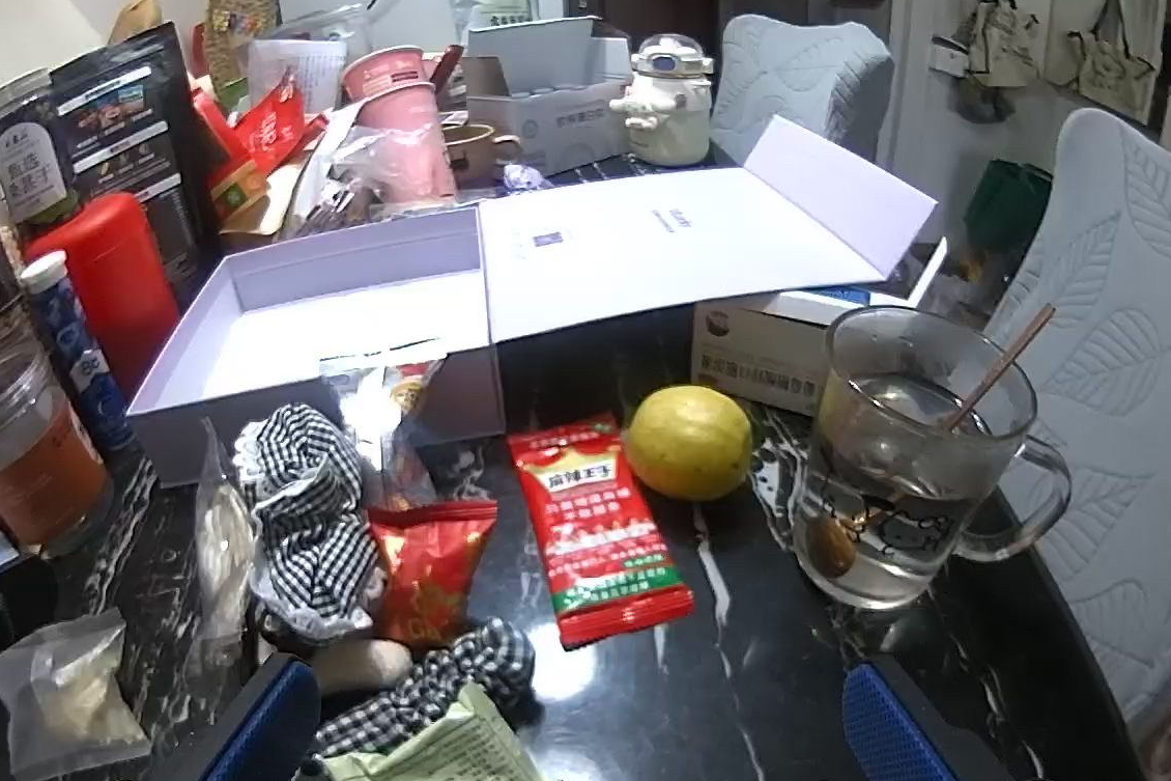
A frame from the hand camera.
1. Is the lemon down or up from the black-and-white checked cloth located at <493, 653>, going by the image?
Up
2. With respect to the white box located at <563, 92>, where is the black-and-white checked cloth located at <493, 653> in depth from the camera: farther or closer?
Closer
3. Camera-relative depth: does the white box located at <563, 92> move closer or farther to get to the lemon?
Closer
